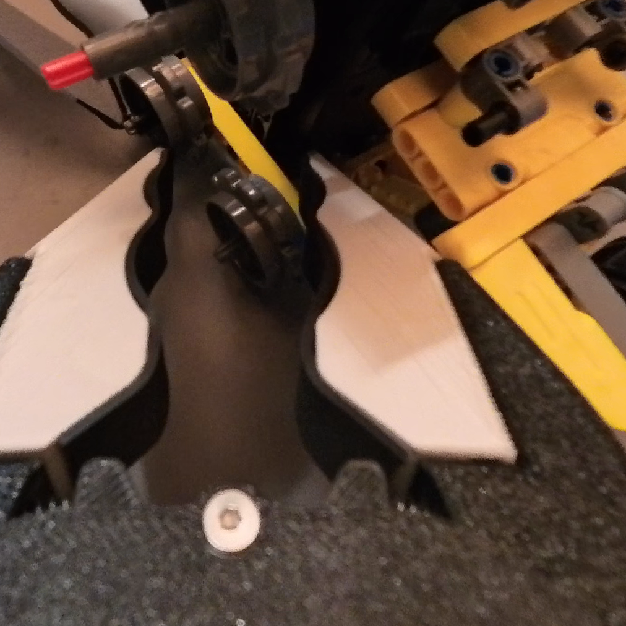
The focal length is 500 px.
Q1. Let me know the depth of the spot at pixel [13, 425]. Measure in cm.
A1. approximately 6.5cm

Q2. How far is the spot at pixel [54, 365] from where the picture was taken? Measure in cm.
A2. approximately 7.2cm

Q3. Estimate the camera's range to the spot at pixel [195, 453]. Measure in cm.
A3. approximately 15.2cm

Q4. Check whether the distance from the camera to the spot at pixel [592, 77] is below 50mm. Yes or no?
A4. no

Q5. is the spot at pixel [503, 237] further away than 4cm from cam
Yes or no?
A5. yes

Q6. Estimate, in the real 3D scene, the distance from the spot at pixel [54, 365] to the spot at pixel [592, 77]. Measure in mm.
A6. approximately 124mm

